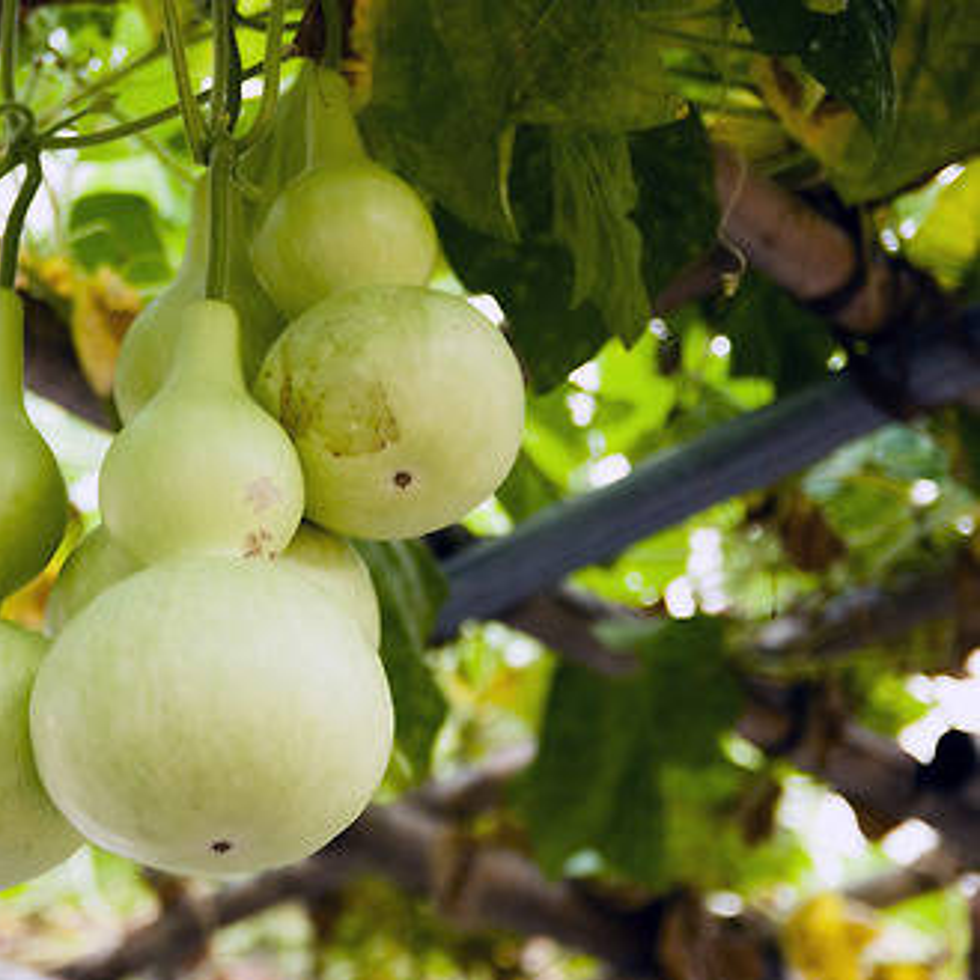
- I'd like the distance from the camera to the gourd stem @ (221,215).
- About 48.6 inches.
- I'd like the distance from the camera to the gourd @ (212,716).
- About 41.3 inches.
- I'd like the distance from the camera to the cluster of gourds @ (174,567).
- About 43.4 inches.
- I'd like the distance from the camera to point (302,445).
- About 47.1 inches.
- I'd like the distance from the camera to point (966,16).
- About 61.6 inches.
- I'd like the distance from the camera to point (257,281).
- About 51.9 inches.
